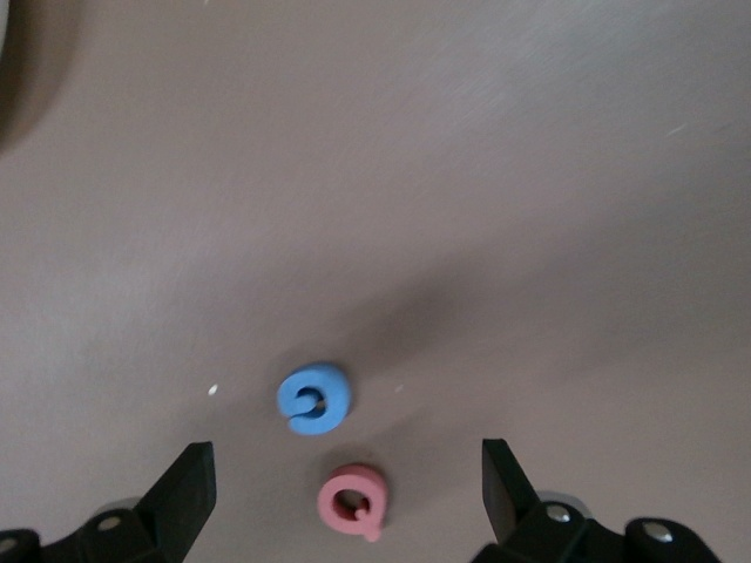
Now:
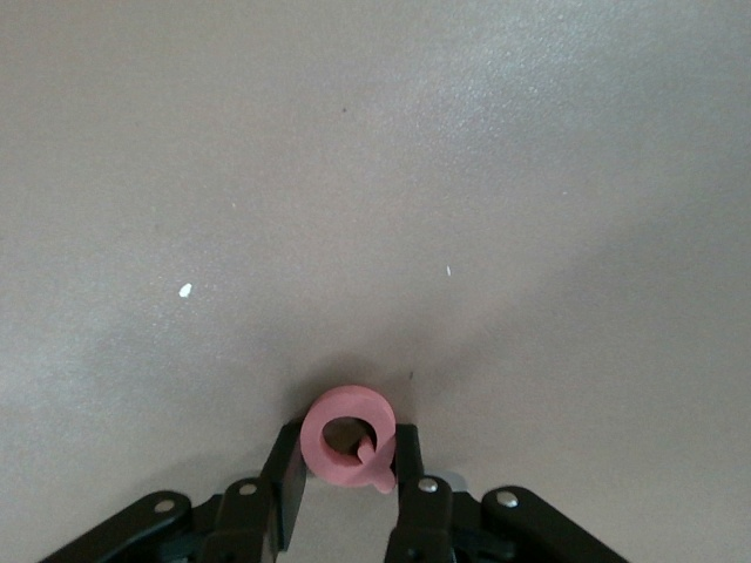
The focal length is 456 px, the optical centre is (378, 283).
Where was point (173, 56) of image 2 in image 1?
[204, 231]
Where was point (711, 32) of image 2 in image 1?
[594, 234]
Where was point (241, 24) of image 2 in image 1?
[252, 211]
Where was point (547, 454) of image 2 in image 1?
[463, 513]
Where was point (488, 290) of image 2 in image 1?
[425, 402]
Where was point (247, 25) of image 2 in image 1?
[257, 212]
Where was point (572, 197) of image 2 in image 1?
[487, 343]
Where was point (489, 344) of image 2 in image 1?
[425, 438]
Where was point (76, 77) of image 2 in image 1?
[136, 243]
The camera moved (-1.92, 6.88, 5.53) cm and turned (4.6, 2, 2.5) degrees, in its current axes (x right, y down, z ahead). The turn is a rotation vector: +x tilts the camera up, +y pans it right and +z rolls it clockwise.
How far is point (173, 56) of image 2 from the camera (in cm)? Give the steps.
Match in image 1: (204, 231)
Lens distortion: small
With the camera's turn undone = (204, 231) rotated by (-4.6, -2, -2.5) degrees = (185, 275)
Parallax in y = 275 - 56 = 219 px
Pixels from centre = 275 - 283 = -8 px
Depth = (focal length * move down - pixels from centre * move ahead) / parallax = (456 * 6.88 - (-8) * 5.53) / 219 = (3137.28 - (-44.24)) / 219 = 3181.52 / 219 = 14.5 cm
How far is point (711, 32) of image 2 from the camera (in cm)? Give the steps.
Match in image 1: (594, 234)
Lens distortion: small
With the camera's turn undone = (594, 234) rotated by (-4.6, -2, -2.5) degrees = (572, 262)
Parallax in y = 262 - 32 = 230 px
Pixels from centre = 262 - 283 = -21 px
Depth = (focal length * move down - pixels from centre * move ahead) / parallax = (456 * 6.88 - (-21) * 5.53) / 230 = (3137.28 - (-116.13)) / 230 = 3253.41 / 230 = 14.1 cm
